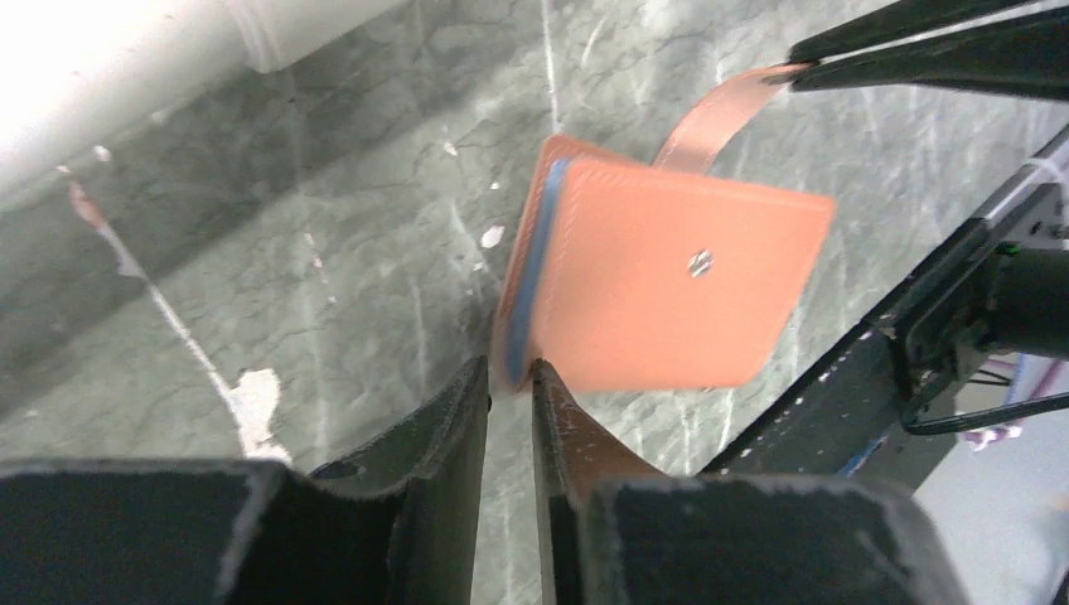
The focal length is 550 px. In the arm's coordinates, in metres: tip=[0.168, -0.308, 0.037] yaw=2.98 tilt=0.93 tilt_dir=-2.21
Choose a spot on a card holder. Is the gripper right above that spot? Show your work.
Card holder: at (666, 252)
Going straight down, the gripper lands at: (503, 366)
Error right in the picture ≈ 0.040 m
Error up in the picture ≈ 0.032 m
Picture right, in the arm's axes = (cos(yaw), sin(yaw)) = (cos(2.98), sin(2.98)) = (-0.987, 0.161)
Picture up, in the arm's axes = (-sin(yaw), cos(yaw)) = (-0.161, -0.987)
Move = error right × picture right + error up × picture up = 0.040 × (-0.987, 0.161) + 0.032 × (-0.161, -0.987) = (-0.045, -0.025) m
Goal = tip + move = (0.168, -0.308) + (-0.045, -0.025) = (0.123, -0.333) m
Distance to move = √((-0.045)² + (-0.025)²) = 0.051 m
Lined up (within 0.02 m)? 0.051 ≥ 0.02, so no
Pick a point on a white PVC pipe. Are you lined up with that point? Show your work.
White PVC pipe: at (105, 59)
Going straight down, the gripper lands at: (503, 366)
Error right in the picture ≈ -0.082 m
Error up in the picture ≈ 0.058 m
Picture right, in the arm's axes = (cos(yaw), sin(yaw)) = (cos(2.98), sin(2.98)) = (-0.987, 0.161)
Picture up, in the arm's axes = (-sin(yaw), cos(yaw)) = (-0.161, -0.987)
Move = error right × picture right + error up × picture up = -0.082 × (-0.987, 0.161) + 0.058 × (-0.161, -0.987) = (0.072, -0.070) m
Goal = tip + move = (0.168, -0.308) + (0.072, -0.070) = (0.240, -0.378) m
Distance to move = √(0.072² + (-0.070)²) = 0.100 m
Lined up (within 0.02 m)? 0.100 ≥ 0.02, so no
